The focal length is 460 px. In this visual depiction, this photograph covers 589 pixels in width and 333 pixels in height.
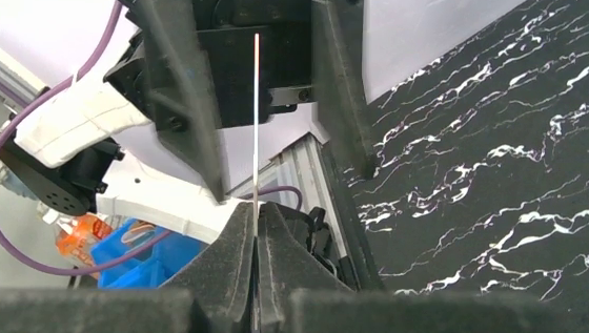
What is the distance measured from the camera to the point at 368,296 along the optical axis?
0.034 metres

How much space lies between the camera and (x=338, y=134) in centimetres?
20.2

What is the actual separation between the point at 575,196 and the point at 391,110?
325 mm

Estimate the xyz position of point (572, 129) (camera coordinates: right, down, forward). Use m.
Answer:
(0.326, -0.044, 0.555)

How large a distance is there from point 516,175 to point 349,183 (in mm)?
245

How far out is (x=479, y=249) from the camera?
0.534 metres

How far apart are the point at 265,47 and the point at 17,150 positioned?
344mm

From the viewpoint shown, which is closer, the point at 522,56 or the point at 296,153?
the point at 522,56

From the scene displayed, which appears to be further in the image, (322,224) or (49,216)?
(49,216)

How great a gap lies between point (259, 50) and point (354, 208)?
496 mm

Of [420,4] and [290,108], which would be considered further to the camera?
[420,4]

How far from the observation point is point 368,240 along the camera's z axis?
2.095 ft

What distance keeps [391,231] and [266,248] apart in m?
0.541

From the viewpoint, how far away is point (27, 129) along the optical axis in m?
0.420

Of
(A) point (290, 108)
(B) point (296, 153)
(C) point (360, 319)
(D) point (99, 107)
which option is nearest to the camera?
(C) point (360, 319)

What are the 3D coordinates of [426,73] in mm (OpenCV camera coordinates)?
(221, -158, 778)

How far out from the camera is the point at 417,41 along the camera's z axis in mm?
768

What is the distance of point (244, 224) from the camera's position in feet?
0.389

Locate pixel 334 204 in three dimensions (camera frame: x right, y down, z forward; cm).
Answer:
(6.2, 5.9, 72.1)

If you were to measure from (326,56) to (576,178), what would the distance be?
17.11 inches

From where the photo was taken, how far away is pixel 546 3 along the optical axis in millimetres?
708

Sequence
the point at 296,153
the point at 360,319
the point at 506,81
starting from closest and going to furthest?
the point at 360,319, the point at 506,81, the point at 296,153

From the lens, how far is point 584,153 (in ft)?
1.738
